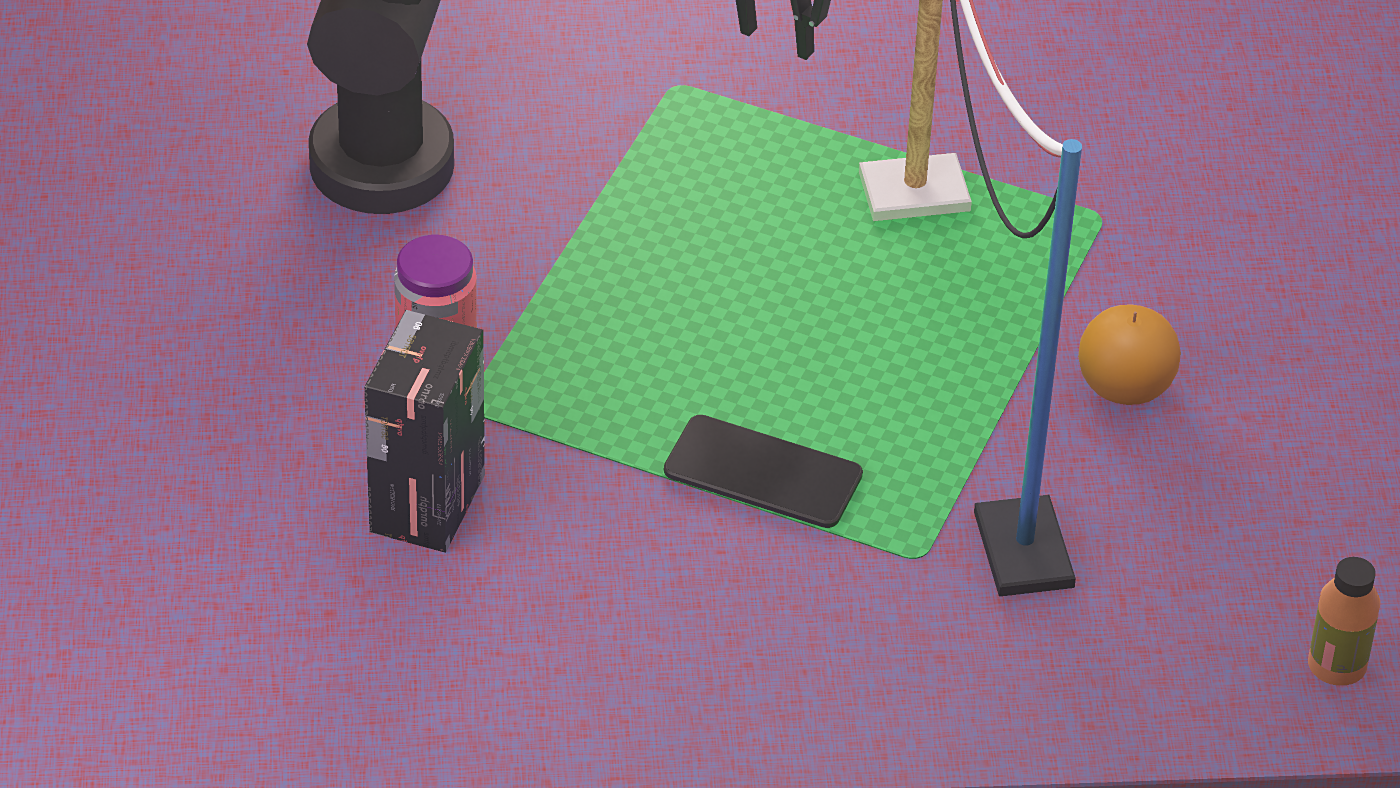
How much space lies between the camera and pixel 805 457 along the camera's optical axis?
3.621 metres

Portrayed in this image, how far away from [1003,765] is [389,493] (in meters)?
0.528

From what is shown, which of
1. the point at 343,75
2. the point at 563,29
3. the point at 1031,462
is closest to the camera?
the point at 1031,462

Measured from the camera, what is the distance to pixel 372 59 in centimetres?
370.0

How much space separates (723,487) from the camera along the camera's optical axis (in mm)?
3595

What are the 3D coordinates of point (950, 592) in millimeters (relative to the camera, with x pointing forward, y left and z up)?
(3537, -198, -157)

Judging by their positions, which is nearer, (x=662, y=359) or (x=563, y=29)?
(x=662, y=359)

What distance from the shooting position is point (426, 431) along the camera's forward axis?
11.339ft

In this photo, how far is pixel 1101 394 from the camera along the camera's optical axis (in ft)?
12.016

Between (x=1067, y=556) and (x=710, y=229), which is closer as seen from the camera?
(x=1067, y=556)

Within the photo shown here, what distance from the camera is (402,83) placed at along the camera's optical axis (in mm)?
3713

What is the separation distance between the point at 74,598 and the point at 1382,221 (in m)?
1.168

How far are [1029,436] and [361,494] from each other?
54.3 cm

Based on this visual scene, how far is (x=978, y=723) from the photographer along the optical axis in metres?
3.445

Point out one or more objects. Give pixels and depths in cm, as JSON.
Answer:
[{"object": "box", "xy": [425, 430], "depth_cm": 345.6}]

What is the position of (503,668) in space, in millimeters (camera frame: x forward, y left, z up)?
(3470, 152, -212)

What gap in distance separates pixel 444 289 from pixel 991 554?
0.481m

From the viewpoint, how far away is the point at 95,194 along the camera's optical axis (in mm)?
3824
